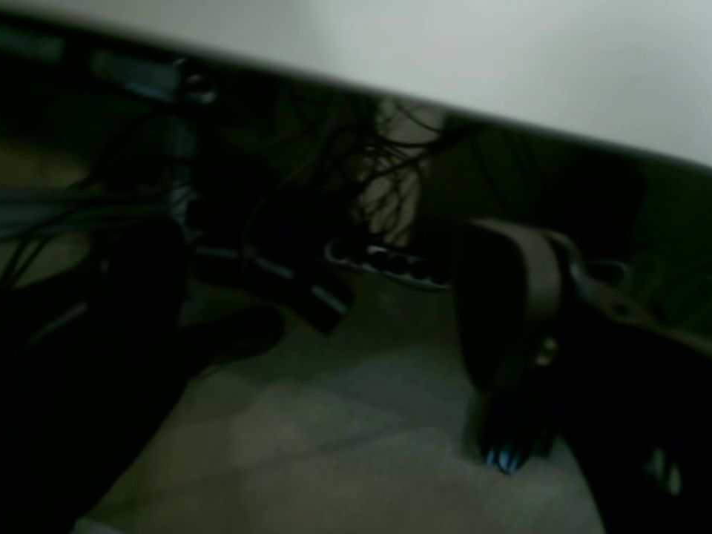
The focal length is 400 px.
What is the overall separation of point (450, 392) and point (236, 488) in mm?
629

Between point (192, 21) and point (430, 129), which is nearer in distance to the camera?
point (192, 21)

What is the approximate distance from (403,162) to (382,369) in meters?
0.48

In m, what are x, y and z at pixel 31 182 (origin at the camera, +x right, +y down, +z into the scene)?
(-0.841, -0.221, 0.974)

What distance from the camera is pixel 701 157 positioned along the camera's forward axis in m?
0.14

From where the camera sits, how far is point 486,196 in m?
0.82

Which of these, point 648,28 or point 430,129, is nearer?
point 648,28

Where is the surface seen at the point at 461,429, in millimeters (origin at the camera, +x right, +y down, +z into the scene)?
(249, 387, 980)

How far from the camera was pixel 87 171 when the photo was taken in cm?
95.2

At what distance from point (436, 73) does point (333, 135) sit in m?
0.72

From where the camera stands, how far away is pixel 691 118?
135mm

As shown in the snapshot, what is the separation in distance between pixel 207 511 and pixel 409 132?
111.0cm

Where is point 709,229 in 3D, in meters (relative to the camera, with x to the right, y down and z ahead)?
(0.658, -0.070, 0.801)

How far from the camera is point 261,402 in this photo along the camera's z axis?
1021mm

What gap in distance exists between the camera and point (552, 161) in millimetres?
799

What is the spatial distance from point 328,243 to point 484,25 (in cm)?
70.8

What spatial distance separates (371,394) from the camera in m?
0.99

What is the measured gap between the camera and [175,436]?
1057mm

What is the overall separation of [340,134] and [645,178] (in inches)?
23.08

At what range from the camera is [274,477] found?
1.04 m
